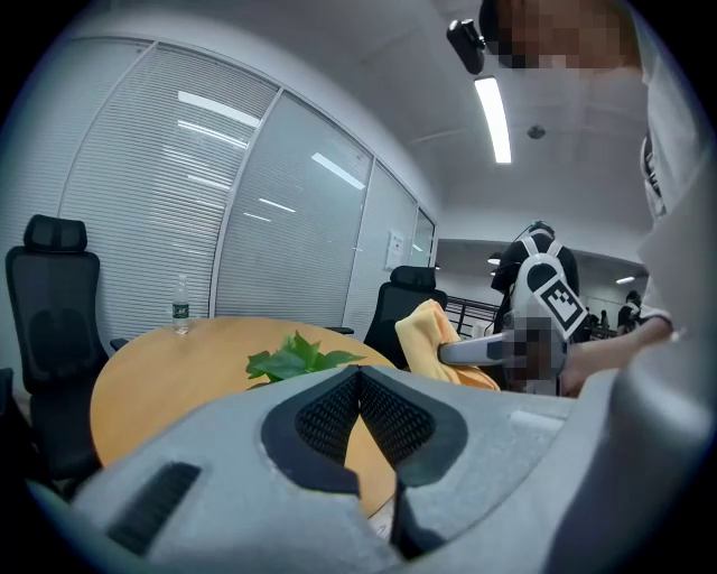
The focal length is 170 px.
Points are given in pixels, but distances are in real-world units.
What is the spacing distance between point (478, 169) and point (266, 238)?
381.2 cm

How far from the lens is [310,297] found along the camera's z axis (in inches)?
52.29

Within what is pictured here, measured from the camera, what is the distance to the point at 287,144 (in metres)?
0.951

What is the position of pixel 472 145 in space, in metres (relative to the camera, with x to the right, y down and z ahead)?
(1.906, -2.343, 2.047)

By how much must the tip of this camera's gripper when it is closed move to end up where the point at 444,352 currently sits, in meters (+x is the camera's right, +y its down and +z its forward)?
(0.096, 0.031, 0.075)

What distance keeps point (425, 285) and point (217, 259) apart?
1.279 meters

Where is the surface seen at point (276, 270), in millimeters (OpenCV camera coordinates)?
(-570, -91, 1092)

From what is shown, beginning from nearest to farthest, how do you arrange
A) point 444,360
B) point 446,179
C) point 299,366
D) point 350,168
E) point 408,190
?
point 444,360, point 299,366, point 350,168, point 408,190, point 446,179

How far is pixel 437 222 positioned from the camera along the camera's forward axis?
3.057m

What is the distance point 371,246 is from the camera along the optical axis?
175.8 cm

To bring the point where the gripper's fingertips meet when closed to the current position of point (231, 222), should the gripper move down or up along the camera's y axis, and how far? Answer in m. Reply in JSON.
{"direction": "up", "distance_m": 0.419}

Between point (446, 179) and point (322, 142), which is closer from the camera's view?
point (322, 142)

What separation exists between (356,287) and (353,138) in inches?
58.53

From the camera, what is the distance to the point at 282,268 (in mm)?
1125

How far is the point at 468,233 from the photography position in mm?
2809

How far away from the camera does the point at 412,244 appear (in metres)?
2.442

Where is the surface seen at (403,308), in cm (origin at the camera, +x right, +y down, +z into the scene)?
(30.2, 16.9, 111.3)

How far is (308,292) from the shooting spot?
130.7cm

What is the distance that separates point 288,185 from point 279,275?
0.638 metres

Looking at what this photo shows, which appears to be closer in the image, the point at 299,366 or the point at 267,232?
the point at 299,366

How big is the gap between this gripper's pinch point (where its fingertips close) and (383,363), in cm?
63.0

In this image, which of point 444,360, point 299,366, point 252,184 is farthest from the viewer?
point 252,184

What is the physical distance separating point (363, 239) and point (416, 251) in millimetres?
1297

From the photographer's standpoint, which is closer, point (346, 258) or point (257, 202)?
point (257, 202)

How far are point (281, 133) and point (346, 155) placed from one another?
63.0 centimetres

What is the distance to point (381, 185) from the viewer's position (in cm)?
175.2

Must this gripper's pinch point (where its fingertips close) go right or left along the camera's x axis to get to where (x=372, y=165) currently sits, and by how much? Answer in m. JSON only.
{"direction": "right", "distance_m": 0.135}
